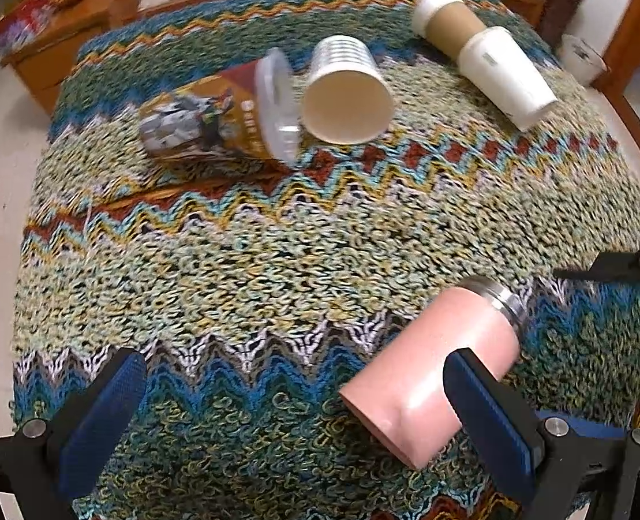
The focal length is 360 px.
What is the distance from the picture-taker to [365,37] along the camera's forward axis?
336mm

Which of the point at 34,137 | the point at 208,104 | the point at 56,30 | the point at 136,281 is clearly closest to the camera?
the point at 208,104

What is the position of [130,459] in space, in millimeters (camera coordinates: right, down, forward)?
(-125, 137, 188)

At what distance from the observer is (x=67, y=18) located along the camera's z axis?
0.751 meters

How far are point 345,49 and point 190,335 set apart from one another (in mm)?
239

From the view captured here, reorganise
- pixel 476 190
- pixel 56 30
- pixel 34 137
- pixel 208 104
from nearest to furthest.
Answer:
pixel 208 104, pixel 476 190, pixel 56 30, pixel 34 137

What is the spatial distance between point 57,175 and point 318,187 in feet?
0.844

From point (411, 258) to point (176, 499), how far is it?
229mm

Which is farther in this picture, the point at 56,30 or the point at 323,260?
the point at 56,30

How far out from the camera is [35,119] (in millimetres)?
1173

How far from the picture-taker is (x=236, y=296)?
23.0cm

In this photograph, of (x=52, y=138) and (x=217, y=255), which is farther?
(x=52, y=138)

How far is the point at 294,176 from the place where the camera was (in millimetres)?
264

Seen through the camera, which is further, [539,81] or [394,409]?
[539,81]

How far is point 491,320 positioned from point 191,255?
0.198 m

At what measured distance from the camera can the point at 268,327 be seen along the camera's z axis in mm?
225

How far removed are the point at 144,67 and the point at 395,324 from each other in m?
0.373

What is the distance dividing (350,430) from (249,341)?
0.281 ft

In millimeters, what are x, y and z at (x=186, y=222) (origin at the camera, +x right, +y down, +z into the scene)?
(-100, -28, 253)

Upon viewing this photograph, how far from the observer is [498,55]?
25.0 centimetres

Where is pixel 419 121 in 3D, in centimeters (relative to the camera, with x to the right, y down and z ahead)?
(8.9, -12.1, 28.8)

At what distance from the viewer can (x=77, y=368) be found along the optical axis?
0.210 m

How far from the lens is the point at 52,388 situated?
0.664 feet
